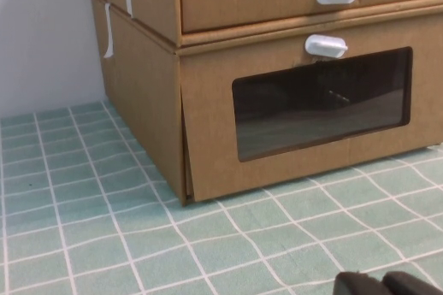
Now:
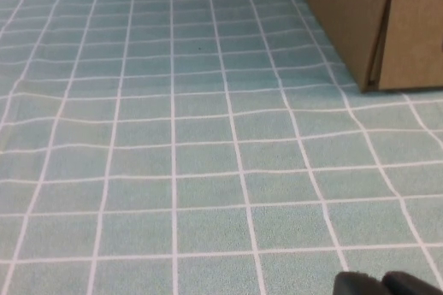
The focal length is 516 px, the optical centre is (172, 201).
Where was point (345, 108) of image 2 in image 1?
[171, 223]
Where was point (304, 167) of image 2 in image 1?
[139, 290]
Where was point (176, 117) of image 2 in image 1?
[9, 261]
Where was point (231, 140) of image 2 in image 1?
[66, 276]
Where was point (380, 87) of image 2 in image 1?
[196, 200]
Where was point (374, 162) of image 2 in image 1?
[200, 273]
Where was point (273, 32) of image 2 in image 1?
[100, 158]
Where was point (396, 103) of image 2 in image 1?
[213, 211]
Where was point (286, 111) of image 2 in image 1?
[118, 236]
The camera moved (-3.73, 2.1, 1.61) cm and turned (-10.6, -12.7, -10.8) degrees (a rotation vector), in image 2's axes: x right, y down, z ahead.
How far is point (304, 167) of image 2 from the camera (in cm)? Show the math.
Same point in image 1: (139, 290)
Lens distortion: small
Corrected for the turn = (139, 290) rotated by (10.6, 12.7, 10.8) degrees = (246, 197)
Shift in x = 246 - 304 = -58 px
Pixels from centre = 246 - 172 = 74 px
Depth = (focal length × move right - pixels from centre × move ahead) / shift = (516 × (-3.73) - 74 × 1.61) / (-58) = (-1924.68 - 119.14) / (-58) = -2043.82 / (-58) = 35.2 cm
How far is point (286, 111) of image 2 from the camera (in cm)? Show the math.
Same point in image 1: (118, 236)
Lens distortion: small
Corrected for the turn = (118, 236) rotated by (10.6, 12.7, 10.8) degrees = (236, 140)
Shift in x = 236 - 286 = -50 px
Pixels from centre = 236 - 172 = 64 px
Depth = (focal length × move right - pixels from centre × move ahead) / shift = (516 × (-3.73) - 64 × 1.61) / (-50) = (-1924.68 - 103.04) / (-50) = -2027.72 / (-50) = 40.6 cm
